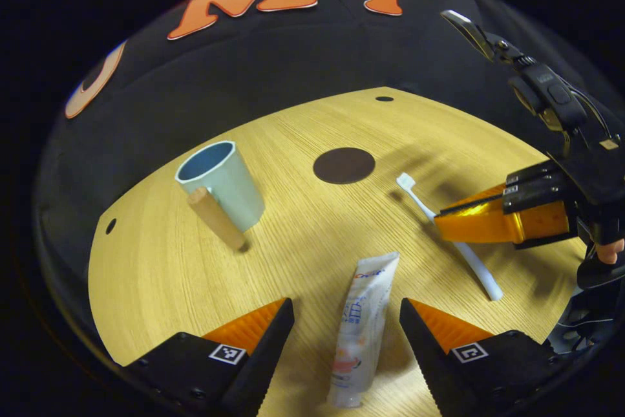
I'm about to grab the dark round coaster @ (344, 164). How wide is it? Reply in plain English. 0.083 m or so.
What depth does the camera see the toothbrush @ (405, 180) at? Reply in plain English. The toothbrush @ (405, 180) sits about 0.198 m away.
Which sits closer to the camera, the dark round coaster @ (344, 164) or the white toothpaste tube @ (356, 350), in this frame? Reply in plain English. The white toothpaste tube is nearer the lens.
